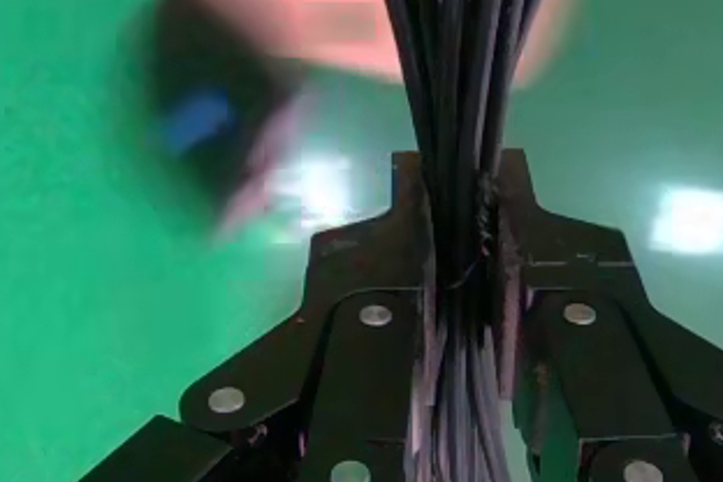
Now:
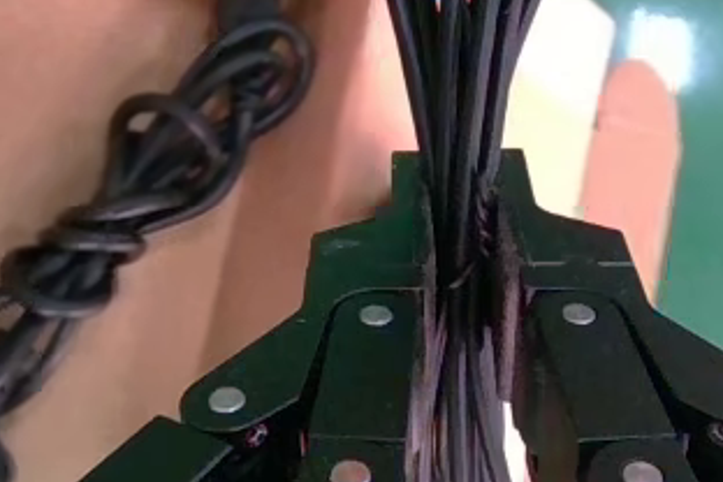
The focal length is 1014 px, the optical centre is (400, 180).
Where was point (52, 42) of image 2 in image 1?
out of view
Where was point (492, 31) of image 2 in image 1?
moved
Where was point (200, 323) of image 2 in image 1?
out of view
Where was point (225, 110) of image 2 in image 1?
out of view
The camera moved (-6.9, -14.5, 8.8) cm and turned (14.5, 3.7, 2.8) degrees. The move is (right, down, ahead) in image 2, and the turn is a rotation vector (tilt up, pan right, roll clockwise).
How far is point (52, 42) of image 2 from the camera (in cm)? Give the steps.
In image 1: out of view, so can't triangulate
Depth ≈ 34.2 cm
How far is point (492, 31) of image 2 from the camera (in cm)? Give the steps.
In image 1: it moved, so can't triangulate
Depth ≈ 13.8 cm
